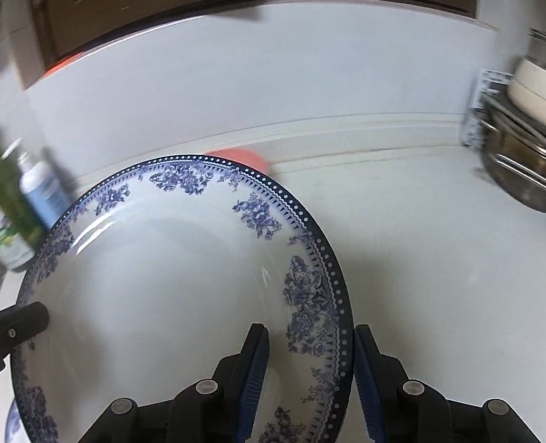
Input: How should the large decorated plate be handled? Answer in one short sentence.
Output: Grip it firmly but gently by the rim and avoid knocking it, since it could chip or break.
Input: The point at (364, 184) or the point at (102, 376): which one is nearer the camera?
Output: The closer one is the point at (102, 376).
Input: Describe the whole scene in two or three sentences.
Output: A black gripper is at a large white plate with dark blue floral decoration around its rim, held up in front of a white surface. Bottles stand at the left edge, and shiny metal cookware is partly visible at the right. A low white wall runs across the back, and a small reddish object peeks out from behind the plate.
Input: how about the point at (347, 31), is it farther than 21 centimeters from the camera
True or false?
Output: true
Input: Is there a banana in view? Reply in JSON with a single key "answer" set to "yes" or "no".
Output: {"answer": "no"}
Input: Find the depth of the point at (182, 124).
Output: Approximately 38.8 centimeters.
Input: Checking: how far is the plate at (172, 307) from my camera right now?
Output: Roughly 13.0 centimeters.
